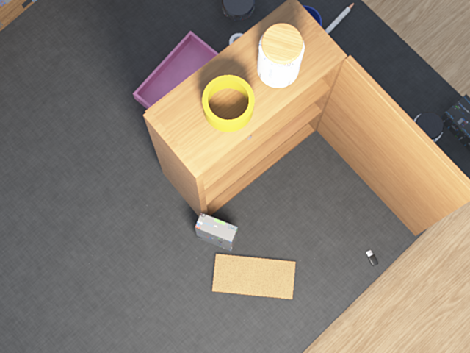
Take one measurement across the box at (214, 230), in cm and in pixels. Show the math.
Real span ≈ 9.2 cm
Edge pixels: (197, 224), (235, 239)
Apparent span = sqrt((235 - 197)^2 + (239 - 224)^2) = 41 px
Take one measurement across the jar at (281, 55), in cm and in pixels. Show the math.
Real span ≈ 7.6 cm
Edge pixels: (258, 49), (300, 60)
Apparent span = sqrt((300 - 258)^2 + (60 - 49)^2) = 43 px
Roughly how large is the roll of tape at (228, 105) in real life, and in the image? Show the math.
Real span ≈ 10.4 cm
Edge pixels: (228, 75), (228, 132)
Apparent span = 132 - 75 = 57 px
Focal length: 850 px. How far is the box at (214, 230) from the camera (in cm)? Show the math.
Distance from the camera = focal length * real span / apparent span = 850 * 9.2 / 41 = 190.7 cm
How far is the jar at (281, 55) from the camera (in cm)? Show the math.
Distance from the camera = focal length * real span / apparent span = 850 * 7.6 / 43 = 150.2 cm
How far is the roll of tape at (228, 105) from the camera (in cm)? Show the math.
Distance from the camera = focal length * real span / apparent span = 850 * 10.4 / 57 = 155.1 cm
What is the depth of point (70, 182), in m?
2.113
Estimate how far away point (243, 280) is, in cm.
204.5
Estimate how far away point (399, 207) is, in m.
2.034
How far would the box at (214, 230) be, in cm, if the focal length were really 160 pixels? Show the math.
Distance from the camera = focal length * real span / apparent span = 160 * 9.2 / 41 = 35.9 cm
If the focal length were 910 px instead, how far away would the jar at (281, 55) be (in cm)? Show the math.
Distance from the camera = focal length * real span / apparent span = 910 * 7.6 / 43 = 160.8 cm
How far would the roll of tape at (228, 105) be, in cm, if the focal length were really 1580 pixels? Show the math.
Distance from the camera = focal length * real span / apparent span = 1580 * 10.4 / 57 = 288.3 cm
